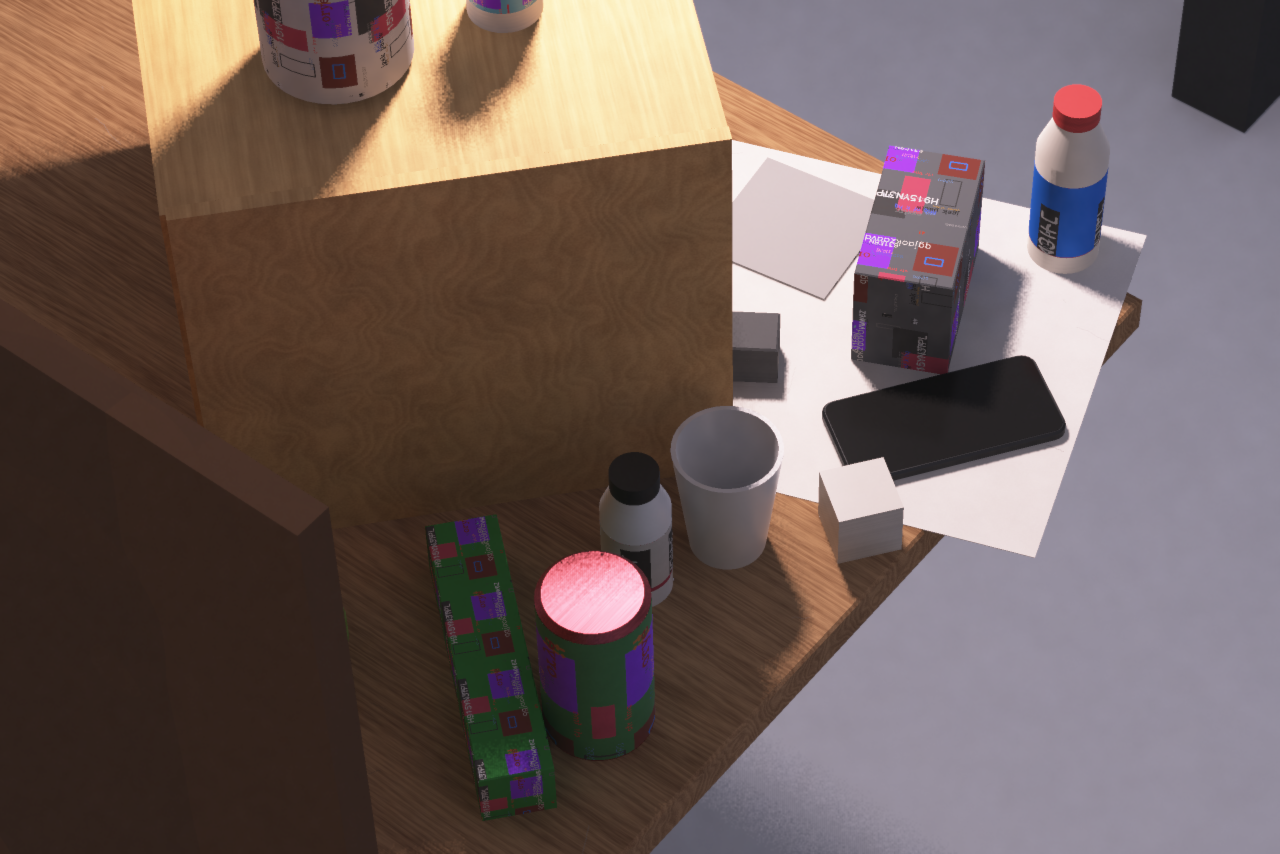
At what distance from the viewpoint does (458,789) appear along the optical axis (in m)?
2.02

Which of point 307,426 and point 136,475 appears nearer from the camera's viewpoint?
point 136,475

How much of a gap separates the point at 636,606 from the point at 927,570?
1332 millimetres

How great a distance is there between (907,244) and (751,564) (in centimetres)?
22.7

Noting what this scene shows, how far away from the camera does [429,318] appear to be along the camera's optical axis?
2.02 m

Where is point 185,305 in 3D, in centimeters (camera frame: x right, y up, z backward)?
(-25.7, 6.9, -197.6)

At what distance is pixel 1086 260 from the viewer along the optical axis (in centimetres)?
226.9

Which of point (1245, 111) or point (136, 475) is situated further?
point (1245, 111)

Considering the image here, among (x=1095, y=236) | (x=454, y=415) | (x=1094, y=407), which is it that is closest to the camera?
(x=454, y=415)

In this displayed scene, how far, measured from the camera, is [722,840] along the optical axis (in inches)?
120.88

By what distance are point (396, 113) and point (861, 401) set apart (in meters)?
0.39

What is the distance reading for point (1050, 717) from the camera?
314.7 centimetres

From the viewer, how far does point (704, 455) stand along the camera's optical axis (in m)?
2.11

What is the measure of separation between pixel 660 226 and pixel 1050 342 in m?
0.35

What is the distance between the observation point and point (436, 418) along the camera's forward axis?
208.8 cm

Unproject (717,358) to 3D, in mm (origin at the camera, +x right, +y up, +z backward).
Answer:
(46, 41, -2093)

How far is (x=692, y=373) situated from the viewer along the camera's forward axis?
6.887ft

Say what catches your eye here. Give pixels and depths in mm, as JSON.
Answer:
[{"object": "phone", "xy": [947, 418], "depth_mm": 2185}]
